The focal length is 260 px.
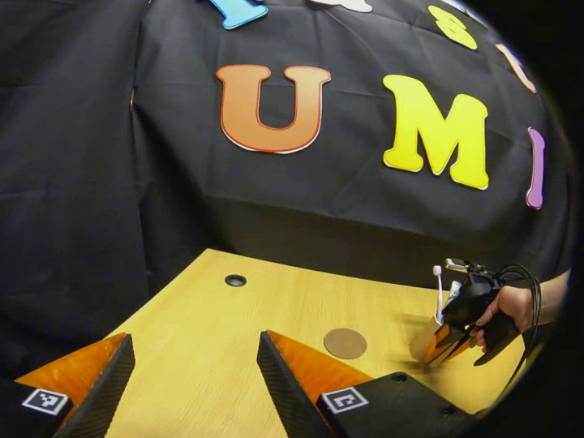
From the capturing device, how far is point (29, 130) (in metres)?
0.394

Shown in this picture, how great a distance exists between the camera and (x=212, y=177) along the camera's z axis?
2.218ft

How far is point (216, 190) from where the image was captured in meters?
0.684

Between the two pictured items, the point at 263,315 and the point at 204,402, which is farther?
the point at 263,315

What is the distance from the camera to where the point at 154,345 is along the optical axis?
0.991 ft

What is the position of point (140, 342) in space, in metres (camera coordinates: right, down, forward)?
(-0.213, 0.218, 0.296)

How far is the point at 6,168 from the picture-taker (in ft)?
1.172

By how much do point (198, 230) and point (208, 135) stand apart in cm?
32.8

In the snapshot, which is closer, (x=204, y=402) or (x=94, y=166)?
(x=204, y=402)

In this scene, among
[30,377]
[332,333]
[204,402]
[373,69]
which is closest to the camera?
[30,377]

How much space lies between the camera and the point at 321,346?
0.397 m

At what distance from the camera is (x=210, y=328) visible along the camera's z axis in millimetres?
384

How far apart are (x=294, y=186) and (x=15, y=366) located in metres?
1.231

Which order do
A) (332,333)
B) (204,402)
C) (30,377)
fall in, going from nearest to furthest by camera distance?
(30,377) < (204,402) < (332,333)

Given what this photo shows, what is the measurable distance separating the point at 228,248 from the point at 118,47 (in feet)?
2.924

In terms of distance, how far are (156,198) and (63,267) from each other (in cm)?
40.7

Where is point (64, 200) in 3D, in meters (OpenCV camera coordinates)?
(-0.649, -0.072, 0.529)

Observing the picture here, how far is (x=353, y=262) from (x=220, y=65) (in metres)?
0.738

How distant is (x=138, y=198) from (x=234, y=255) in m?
0.402

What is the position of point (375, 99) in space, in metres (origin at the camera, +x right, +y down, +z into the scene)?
(0.247, -0.341, 0.583)

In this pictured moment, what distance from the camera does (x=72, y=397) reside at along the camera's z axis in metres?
0.047

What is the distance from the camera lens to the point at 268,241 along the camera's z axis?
0.708m

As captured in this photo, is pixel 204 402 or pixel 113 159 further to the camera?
pixel 113 159
